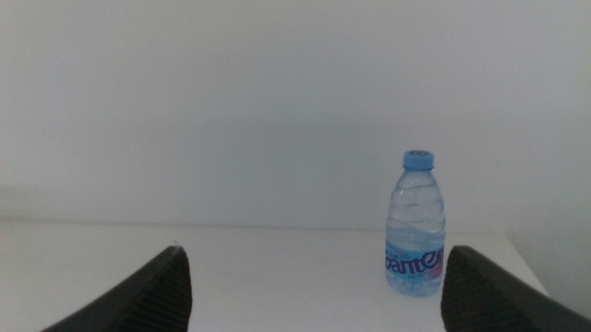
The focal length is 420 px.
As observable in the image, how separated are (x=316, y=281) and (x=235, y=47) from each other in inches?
13.03

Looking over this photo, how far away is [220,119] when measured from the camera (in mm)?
612

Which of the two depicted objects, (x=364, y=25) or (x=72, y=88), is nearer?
(x=364, y=25)

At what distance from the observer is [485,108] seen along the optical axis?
1.830ft

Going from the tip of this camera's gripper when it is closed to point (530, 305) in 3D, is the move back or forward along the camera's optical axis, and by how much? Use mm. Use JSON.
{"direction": "back", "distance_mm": 36}

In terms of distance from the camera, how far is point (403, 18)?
538 millimetres

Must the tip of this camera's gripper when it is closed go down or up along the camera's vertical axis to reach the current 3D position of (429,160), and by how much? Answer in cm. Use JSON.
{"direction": "up", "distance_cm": 4.1}

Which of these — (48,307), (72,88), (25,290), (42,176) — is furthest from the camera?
(42,176)

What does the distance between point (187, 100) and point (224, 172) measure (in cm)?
12.0

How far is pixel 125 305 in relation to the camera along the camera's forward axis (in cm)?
8.4

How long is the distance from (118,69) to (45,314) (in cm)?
34.1

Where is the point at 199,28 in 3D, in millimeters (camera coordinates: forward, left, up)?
(576, 125, 193)

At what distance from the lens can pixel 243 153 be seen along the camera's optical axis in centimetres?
62.3

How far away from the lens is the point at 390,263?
0.476 meters

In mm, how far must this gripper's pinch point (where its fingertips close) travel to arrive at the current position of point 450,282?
36

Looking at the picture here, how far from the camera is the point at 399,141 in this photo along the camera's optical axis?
58.6cm

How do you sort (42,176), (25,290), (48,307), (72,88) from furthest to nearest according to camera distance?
(42,176) → (72,88) → (25,290) → (48,307)

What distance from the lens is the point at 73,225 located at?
2.282 ft

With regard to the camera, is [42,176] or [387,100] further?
[42,176]

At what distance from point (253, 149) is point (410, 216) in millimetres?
261

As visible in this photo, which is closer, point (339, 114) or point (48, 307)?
point (48, 307)

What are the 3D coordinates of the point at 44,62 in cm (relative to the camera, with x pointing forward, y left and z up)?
(62.2, 36.4, 15.8)

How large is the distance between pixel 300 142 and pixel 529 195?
0.329m

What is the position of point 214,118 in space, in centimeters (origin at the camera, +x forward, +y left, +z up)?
(61.2, 11.0, 7.3)

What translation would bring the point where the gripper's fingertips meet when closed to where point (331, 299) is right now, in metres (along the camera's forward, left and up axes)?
(0.352, -0.040, -0.116)

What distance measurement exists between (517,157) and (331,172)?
254 millimetres

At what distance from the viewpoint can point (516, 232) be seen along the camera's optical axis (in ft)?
1.981
